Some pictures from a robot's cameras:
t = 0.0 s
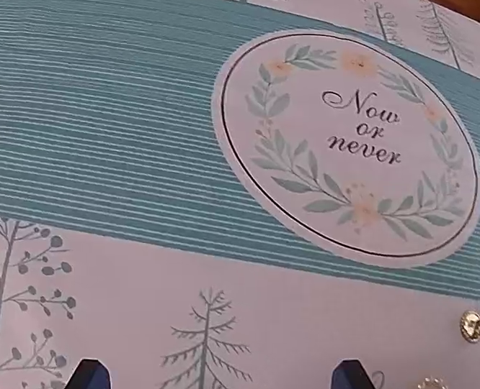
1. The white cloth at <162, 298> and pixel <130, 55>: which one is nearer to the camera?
the white cloth at <162, 298>
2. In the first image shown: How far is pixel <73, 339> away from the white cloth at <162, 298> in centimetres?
4.7 cm
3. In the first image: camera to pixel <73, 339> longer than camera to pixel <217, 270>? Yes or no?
no
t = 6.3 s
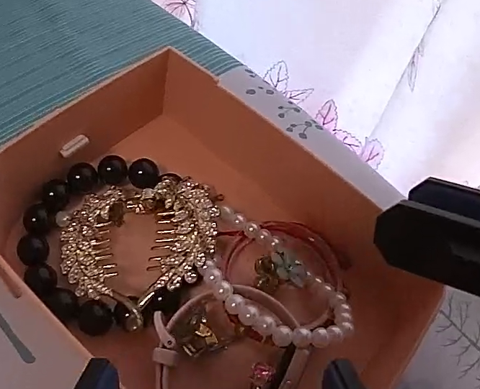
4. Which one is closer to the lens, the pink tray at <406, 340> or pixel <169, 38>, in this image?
the pink tray at <406, 340>
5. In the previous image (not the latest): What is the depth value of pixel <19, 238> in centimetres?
20.5 cm
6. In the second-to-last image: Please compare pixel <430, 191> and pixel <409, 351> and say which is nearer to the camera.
pixel <409, 351>
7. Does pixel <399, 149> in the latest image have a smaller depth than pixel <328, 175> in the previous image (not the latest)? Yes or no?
no
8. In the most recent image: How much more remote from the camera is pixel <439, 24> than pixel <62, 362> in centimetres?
10.3 cm
